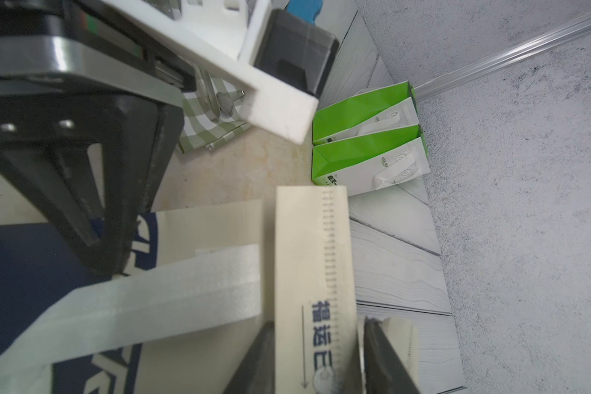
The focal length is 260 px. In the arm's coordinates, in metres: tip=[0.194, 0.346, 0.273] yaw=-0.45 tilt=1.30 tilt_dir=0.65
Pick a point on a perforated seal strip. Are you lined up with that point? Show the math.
Perforated seal strip: at (330, 242)
Spot straight below the gripper: (324, 326)
Gap right in the picture ≈ -0.016 m (as if seen from straight overhead; perspective puts the point's pixel right of the landing spot)
Gap up in the picture ≈ 0.023 m
Picture right, in the arm's axes = (cos(yaw), sin(yaw)) = (cos(-0.45), sin(-0.45)) = (0.900, -0.435)
Picture up, in the arm's axes = (-sin(yaw), cos(yaw)) = (0.435, 0.900)
Move = gap right × picture right + gap up × picture up = -0.016 × (0.900, -0.435) + 0.023 × (0.435, 0.900) = (-0.004, 0.028) m
New position = tip + move = (0.194, 0.346) + (-0.004, 0.028) = (0.190, 0.374) m
Distance to move = √((-0.004)² + 0.028²) = 0.028 m
Lined up (within 0.02 m)? 0.028 ≥ 0.02, so no
